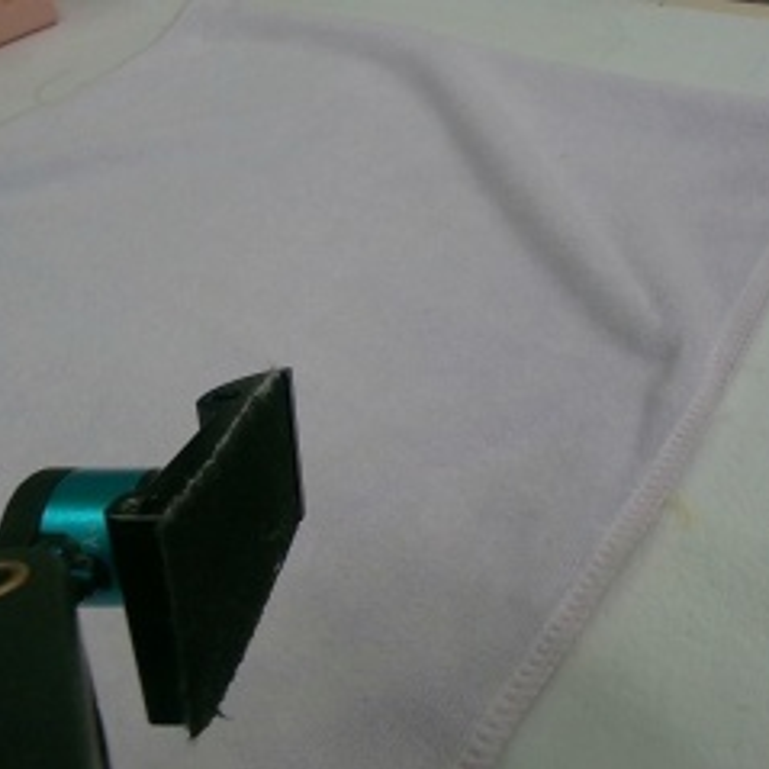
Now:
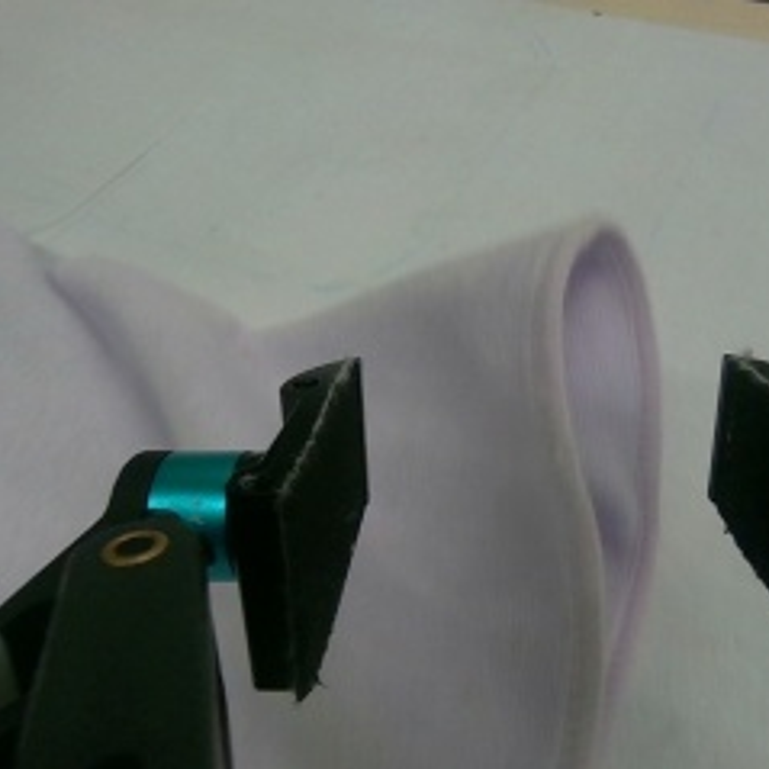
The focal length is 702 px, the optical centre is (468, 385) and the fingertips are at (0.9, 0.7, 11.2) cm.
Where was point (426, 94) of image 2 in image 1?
[521, 52]
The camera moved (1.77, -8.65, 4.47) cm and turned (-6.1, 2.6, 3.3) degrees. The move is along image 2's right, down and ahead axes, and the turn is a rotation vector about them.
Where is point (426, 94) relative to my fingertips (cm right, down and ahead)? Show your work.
Same point in image 1: (521, 52)
Lens distortion: small
With the camera's turn undone = (521, 52) rotated by (6.1, -2.6, -3.3) degrees = (469, -46)
Shift in y = -46 − 94 = -140 px
Pixels from centre = -46 − 385 = -431 px
Depth = (focal length × move down − pixels from centre × move ahead) / shift = (702 × (-8.65) − (-431) × 4.47) / (-140) = (-6072.3 − (-1926.57)) / (-140) = -4145.73 / (-140) = 29.6 cm
Right of the camera = (x − centre x) × depth / focal length = (426 − 468) × 29.6 / 702 = -1.8 cm
Down from the camera = (y − centre y) × depth / focal length = (94 − 385) × 29.6 / 702 = -12.3 cm
Offset = (right, down, depth) − fingertips = (-1.8, -12.3, 29.6) − (0.9, 0.7, 11.2) = (-2.7, -13.0, 18.4) cm
If I closed now, would that point be between the fingertips? no
